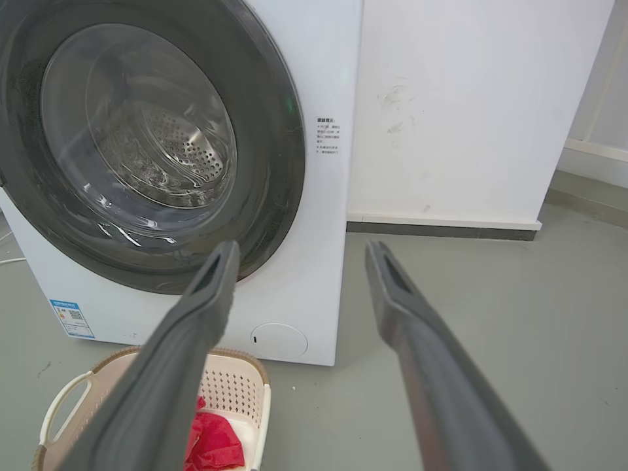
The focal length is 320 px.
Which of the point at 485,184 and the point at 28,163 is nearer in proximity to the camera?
the point at 28,163

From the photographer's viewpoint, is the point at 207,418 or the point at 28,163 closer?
the point at 28,163

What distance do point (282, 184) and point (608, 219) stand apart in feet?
4.786

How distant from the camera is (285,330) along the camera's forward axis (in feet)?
2.009

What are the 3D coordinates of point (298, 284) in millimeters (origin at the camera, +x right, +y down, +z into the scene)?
(-28, 82, 552)

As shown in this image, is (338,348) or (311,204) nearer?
(311,204)

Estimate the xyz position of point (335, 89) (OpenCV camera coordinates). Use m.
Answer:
(0.025, -0.177, 0.389)

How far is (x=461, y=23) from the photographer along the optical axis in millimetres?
824

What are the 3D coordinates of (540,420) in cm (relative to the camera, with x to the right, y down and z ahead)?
(41.9, 34.3, 60.7)

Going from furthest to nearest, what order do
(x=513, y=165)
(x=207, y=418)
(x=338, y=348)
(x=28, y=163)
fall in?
(x=513, y=165)
(x=338, y=348)
(x=207, y=418)
(x=28, y=163)

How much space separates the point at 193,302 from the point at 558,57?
1.138 m

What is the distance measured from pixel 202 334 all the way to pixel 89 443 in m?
0.031

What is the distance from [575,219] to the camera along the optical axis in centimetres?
126.9

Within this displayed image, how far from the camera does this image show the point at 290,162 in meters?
0.396

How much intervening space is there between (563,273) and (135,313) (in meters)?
1.159

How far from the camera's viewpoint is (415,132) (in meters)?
0.968

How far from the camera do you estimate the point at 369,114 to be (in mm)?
946

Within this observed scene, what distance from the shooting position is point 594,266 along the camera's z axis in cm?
101.9

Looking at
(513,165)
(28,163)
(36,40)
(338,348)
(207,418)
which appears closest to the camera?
(36,40)

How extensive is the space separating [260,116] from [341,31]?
5.13 inches

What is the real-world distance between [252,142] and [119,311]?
471mm

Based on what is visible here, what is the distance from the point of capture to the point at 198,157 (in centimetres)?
50.4

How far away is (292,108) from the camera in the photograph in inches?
14.30
